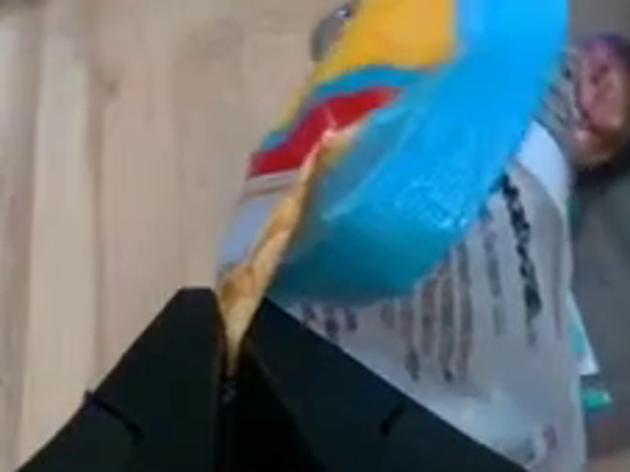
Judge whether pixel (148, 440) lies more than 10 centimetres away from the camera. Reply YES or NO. NO.
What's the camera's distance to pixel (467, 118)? 12.0 centimetres.
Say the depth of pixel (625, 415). 32.9 centimetres.
